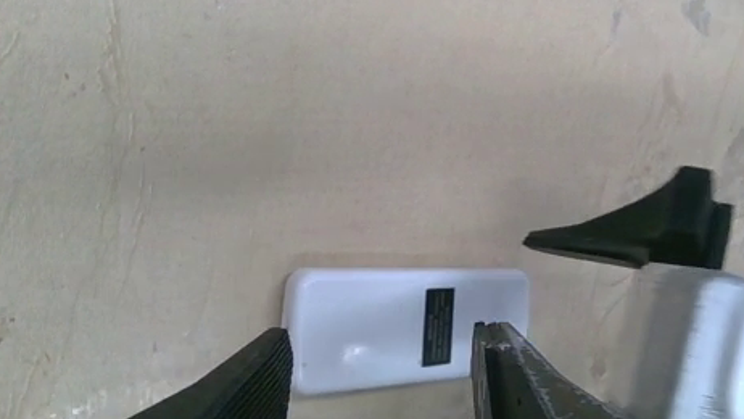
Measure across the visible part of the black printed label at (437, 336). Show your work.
Real span ≈ 3.6 cm
Opposite edges: (436, 365), (439, 289)
Span in pixels = √((439 − 436)² + (365 − 289)²) = 76 px
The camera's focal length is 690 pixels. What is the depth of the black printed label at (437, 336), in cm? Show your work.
Distance = focal length × real span ÷ span in pixels = 690 × 3.6 ÷ 76 = 32.7 cm
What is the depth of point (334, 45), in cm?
30.6
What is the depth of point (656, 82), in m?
0.436
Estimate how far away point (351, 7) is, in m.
0.309
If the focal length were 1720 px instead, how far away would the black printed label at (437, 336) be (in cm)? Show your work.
Distance = focal length × real span ÷ span in pixels = 1720 × 3.6 ÷ 76 = 81.5 cm
